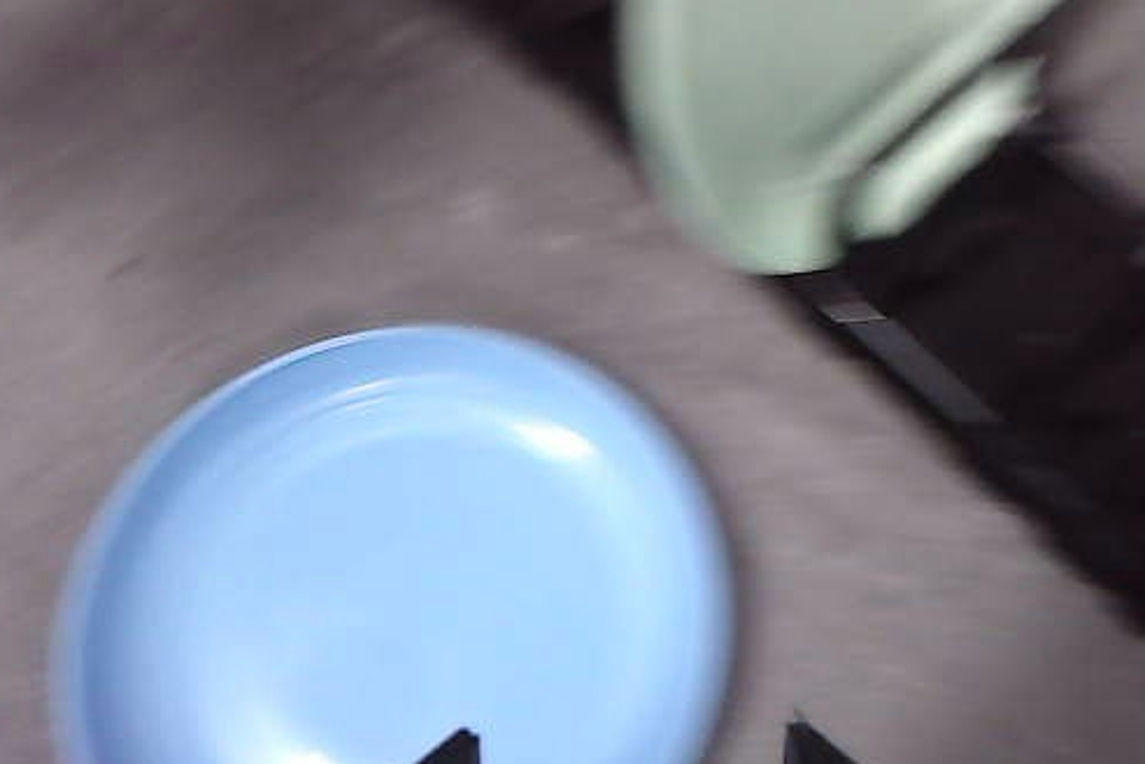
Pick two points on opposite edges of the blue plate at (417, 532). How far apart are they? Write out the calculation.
Physical size ≈ 21.0 cm
Edge pixels: (64, 601), (726, 664)
Size in pixels = sqrt((726 - 64)^2 + (664 - 601)^2) = 665 px
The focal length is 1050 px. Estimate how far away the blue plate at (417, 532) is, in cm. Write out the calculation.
Depth = focal length * physical size / size in pixels = 1050 * 21.0 / 665 = 33.2 cm
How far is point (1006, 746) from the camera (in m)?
0.34
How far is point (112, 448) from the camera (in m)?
0.37
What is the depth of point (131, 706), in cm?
33.1
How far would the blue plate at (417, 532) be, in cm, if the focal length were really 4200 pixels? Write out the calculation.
Depth = focal length * physical size / size in pixels = 4200 * 21.0 / 665 = 132.6 cm
